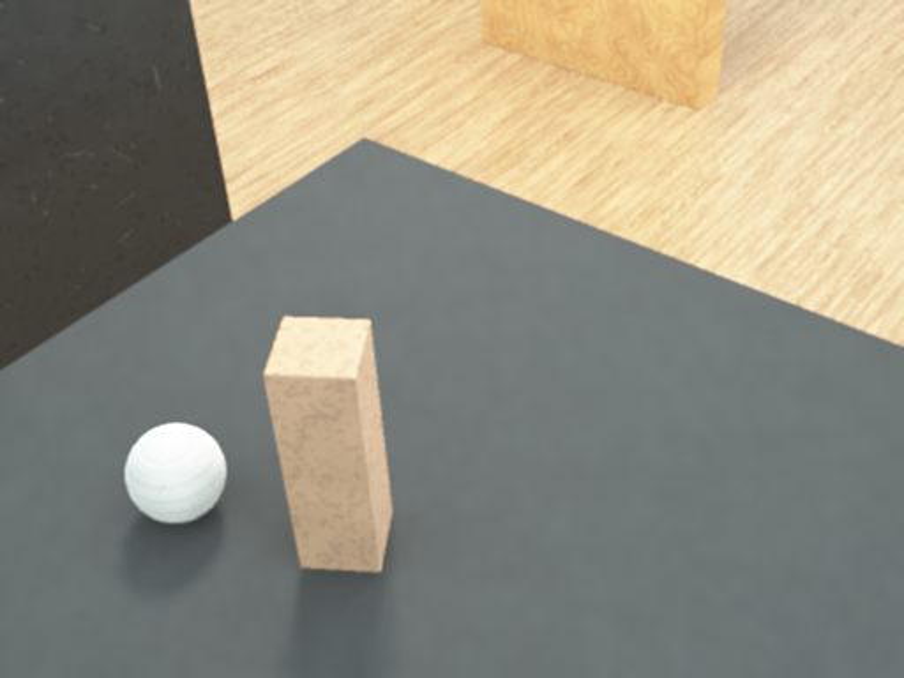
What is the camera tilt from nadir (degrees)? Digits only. 50
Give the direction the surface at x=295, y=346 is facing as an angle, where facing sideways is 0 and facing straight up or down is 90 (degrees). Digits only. 90
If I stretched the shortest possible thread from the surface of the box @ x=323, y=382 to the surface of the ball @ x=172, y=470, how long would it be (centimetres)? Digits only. 5
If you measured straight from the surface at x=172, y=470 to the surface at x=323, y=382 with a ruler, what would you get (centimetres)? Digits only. 14
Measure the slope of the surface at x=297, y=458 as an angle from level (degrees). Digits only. 90
